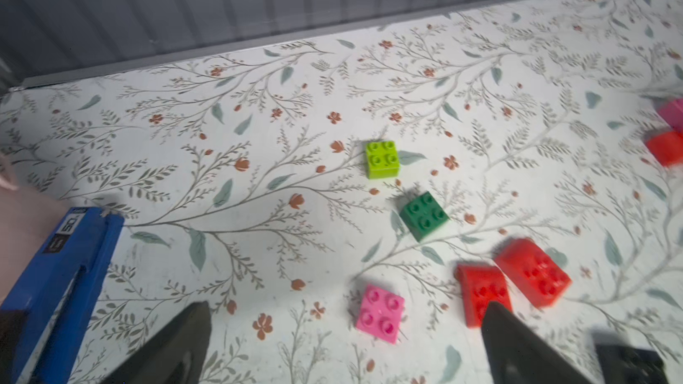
(1) Would sliding the pink brick at pixel [381, 308] a little rightward in the image bring it nearer to the red lego brick at pixel [525, 263]?
Solution: yes
(2) If one person said the pink brick at pixel [381, 308] is left of the red lego brick at pixel [525, 263] and another said the red lego brick at pixel [525, 263] is left of the pink brick at pixel [381, 308], which claim would be right, the second claim or the first claim?
Solution: the first claim
(3) If this photo were flipped upside down, would the lime green brick at pixel [381, 152] appear above the red lego brick at pixel [525, 263]?
Solution: no
